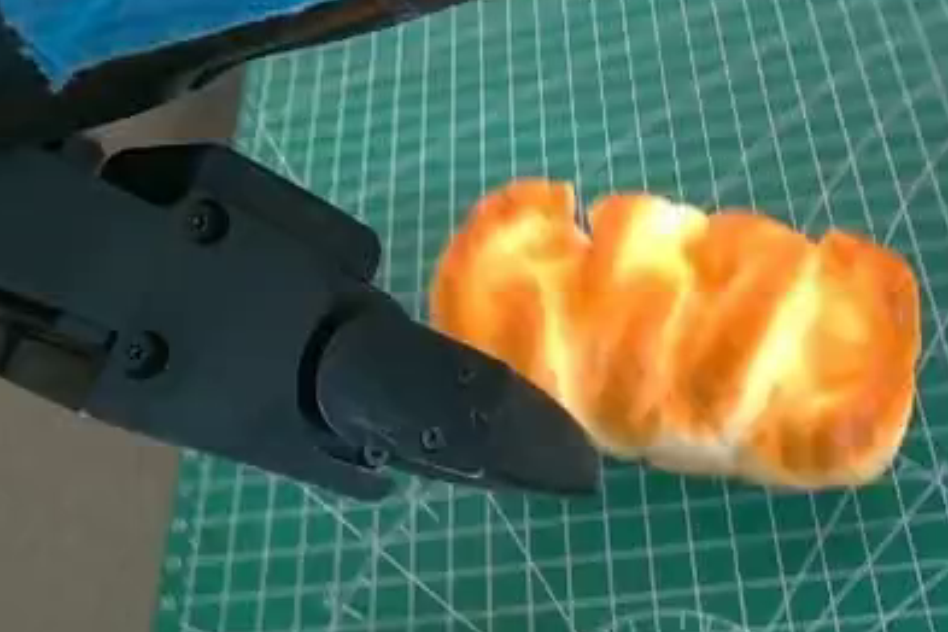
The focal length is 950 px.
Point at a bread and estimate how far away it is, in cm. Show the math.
Location: (727, 346)
Edge pixels: (430, 295), (913, 373)
Size in the image = sqrt((913 - 430)^2 + (373 - 295)^2) = 489 px
True size: about 10.8 cm
Distance from the camera = focal length * true size / size in the image = 950 * 10.8 / 489 = 21.0 cm
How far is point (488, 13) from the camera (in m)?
0.33
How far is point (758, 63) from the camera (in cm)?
29.4
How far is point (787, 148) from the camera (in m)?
0.27
